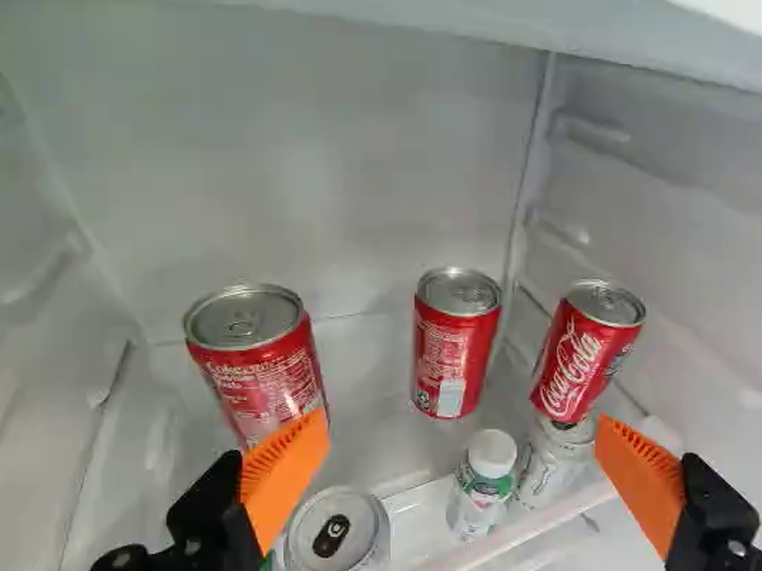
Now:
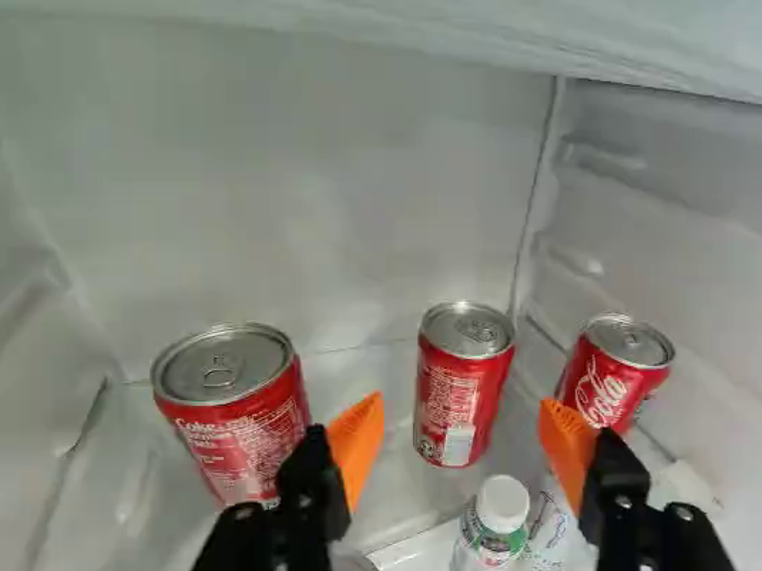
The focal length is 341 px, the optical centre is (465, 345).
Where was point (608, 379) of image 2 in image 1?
[585, 337]
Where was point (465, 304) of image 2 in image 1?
[457, 269]
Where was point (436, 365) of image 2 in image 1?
[430, 322]
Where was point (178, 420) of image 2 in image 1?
[209, 363]
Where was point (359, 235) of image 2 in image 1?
[359, 206]
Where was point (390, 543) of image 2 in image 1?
[393, 493]
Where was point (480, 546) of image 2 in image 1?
[472, 489]
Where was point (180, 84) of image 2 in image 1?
[189, 61]
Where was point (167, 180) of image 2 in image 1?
[179, 153]
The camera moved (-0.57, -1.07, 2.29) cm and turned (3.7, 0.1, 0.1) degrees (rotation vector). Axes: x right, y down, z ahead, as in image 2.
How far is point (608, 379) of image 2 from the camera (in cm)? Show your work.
In image 1: (585, 337)
Lens distortion: small
With the camera's turn undone = (585, 337) rotated by (-3.7, -0.1, -0.1) degrees = (584, 359)
Disparity in x = 584 - 608 = -24 px
Pixels from centre = 584 - 465 = 119 px
Depth = (focal length * move right - pixels from centre * move ahead) / disparity = (341 * (-0.57) - 119 * 2.29) / (-24) = (-194.37 - 272.51) / (-24) = -466.88 / (-24) = 19.5 cm
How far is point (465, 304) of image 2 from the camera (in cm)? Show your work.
In image 1: (457, 269)
Lens distortion: small
With the camera's turn undone = (457, 269) rotated by (-3.7, -0.1, -0.1) degrees = (456, 292)
Disparity in y = 292 - 304 = -12 px
Pixels from centre = 292 - 345 = -53 px
Depth = (focal length * move down - pixels from centre * move ahead) / disparity = (341 * (-1.07) - (-53) * 2.29) / (-12) = (-364.87 - (-121.37)) / (-12) = -243.5 / (-12) = 20.3 cm
